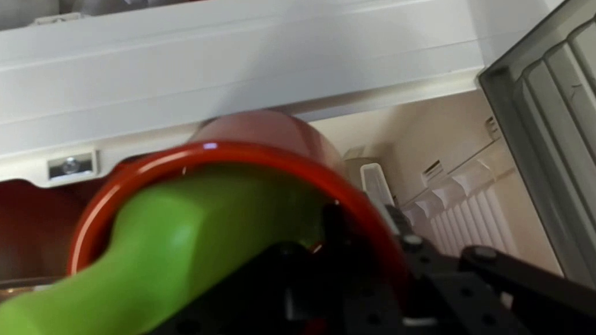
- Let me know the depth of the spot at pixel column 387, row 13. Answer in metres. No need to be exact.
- roughly 0.20 m
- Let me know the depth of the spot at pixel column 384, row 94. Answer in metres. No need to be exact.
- roughly 0.19 m
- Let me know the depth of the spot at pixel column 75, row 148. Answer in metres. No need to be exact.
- roughly 0.17 m
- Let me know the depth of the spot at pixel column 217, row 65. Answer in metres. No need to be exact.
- roughly 0.18 m
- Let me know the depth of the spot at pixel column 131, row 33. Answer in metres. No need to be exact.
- roughly 0.18 m
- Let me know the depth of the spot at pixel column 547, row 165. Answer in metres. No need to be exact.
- roughly 0.19 m
